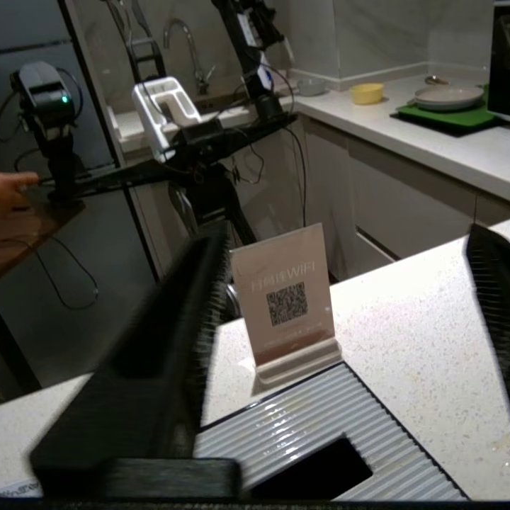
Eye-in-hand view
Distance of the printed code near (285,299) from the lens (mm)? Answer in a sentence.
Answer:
The depth of the printed code near (285,299) is 490 mm.
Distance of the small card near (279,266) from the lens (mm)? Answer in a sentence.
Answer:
The depth of the small card near (279,266) is 468 mm.
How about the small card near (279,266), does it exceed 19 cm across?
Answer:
No
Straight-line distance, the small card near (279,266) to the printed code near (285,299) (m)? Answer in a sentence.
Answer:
The straight-line distance between the small card near (279,266) and the printed code near (285,299) is 0.042 m.
